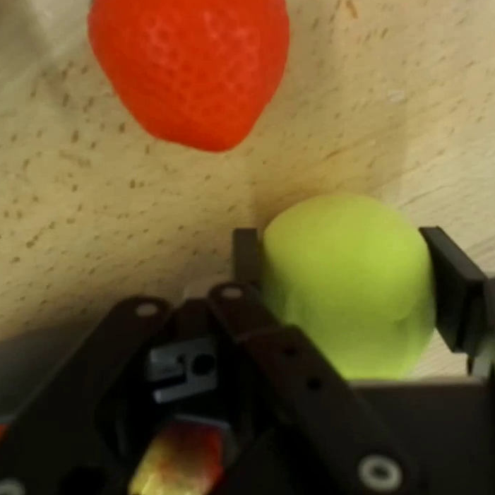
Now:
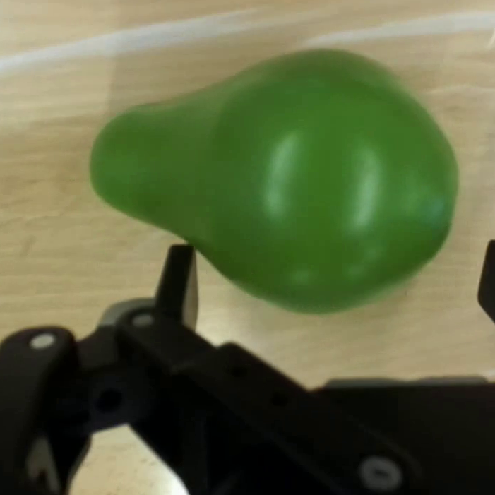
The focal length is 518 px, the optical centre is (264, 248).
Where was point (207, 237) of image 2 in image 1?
moved
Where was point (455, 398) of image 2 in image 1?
on the gripper
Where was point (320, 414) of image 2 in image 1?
on the gripper
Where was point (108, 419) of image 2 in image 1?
on the gripper
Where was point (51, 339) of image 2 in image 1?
on the gripper
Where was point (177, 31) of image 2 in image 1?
out of view
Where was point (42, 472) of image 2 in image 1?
on the gripper
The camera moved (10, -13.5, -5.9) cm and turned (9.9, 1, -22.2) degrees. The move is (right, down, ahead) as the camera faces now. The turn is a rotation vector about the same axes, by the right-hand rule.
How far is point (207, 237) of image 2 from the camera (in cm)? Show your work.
In image 1: it moved, so can't triangulate
Estimated depth ≈ 13.4 cm
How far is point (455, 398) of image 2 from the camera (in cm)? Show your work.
In image 1: it moves with the camera, so can't triangulate
Estimated depth ≈ 8.9 cm
